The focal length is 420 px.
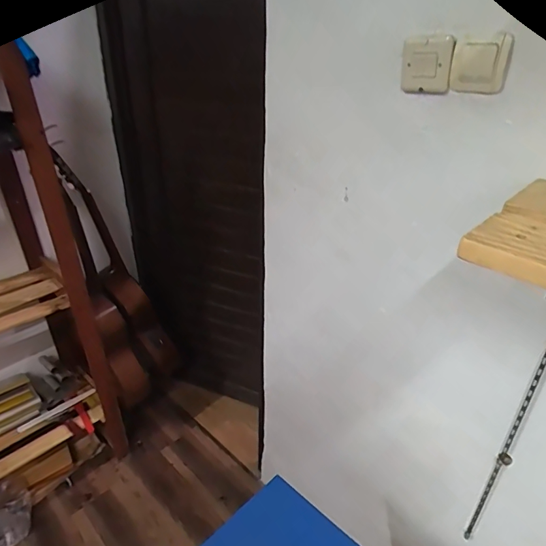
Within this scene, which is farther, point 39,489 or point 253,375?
point 253,375

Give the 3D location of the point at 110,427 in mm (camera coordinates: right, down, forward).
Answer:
(-696, 662, 1818)

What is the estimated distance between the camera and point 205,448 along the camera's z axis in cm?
181.8

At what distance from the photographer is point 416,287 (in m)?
0.903

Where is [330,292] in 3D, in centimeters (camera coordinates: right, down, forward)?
(15.3, 5.3, 112.2)

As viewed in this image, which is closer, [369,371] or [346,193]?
[346,193]

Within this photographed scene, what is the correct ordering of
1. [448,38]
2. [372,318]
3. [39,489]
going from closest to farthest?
[448,38] < [372,318] < [39,489]

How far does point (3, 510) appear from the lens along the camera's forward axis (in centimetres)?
150.3

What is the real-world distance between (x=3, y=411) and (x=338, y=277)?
133.4 cm

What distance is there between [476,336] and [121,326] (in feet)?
3.989

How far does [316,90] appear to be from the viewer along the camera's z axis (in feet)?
3.474

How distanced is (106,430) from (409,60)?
5.814 feet

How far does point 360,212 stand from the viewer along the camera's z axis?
0.910 metres

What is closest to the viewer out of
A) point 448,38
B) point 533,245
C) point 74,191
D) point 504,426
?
point 533,245

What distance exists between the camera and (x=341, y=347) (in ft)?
3.798

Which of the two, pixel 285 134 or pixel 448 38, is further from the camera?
pixel 285 134

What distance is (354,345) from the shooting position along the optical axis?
3.694 ft

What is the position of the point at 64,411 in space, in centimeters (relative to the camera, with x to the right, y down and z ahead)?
(-81.4, 54.3, 166.0)

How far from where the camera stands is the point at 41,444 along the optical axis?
59.56 inches

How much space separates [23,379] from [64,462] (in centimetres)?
39.4

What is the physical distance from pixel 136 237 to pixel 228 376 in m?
0.823

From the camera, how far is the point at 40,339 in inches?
65.51

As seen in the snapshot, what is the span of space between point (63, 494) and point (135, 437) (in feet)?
1.390
